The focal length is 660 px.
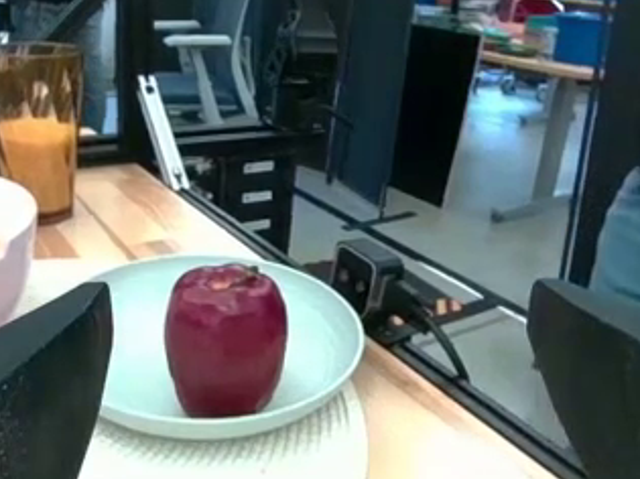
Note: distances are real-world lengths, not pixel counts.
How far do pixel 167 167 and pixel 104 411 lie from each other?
17.45 inches

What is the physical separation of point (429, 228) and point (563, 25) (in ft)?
3.97

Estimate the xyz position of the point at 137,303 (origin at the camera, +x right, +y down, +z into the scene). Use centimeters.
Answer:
(-13.1, 4.5, 46.2)

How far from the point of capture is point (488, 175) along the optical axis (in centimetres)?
406.0

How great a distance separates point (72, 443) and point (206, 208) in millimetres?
611

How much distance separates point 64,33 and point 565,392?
2.336ft

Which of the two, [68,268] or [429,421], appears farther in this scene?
[68,268]

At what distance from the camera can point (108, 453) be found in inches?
13.27

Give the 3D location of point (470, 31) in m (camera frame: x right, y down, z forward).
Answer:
(0.740, -1.038, 3.284)

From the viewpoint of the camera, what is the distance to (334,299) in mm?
456

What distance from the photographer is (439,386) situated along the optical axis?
1.408ft

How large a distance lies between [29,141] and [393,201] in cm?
312.9

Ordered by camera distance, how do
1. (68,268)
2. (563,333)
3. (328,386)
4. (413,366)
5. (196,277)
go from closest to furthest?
(563,333) < (196,277) < (328,386) < (413,366) < (68,268)

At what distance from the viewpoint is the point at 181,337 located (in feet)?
1.09

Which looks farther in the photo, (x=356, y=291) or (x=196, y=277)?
(x=356, y=291)

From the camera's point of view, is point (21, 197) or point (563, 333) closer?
point (563, 333)

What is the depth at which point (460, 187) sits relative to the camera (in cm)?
388.0

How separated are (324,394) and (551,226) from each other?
10.981ft

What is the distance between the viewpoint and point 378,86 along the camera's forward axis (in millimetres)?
3381

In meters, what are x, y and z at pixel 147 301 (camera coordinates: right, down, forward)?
(-0.125, 0.044, 0.467)

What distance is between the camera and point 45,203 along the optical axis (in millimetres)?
603

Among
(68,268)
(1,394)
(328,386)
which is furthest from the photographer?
(68,268)

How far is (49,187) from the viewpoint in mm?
596
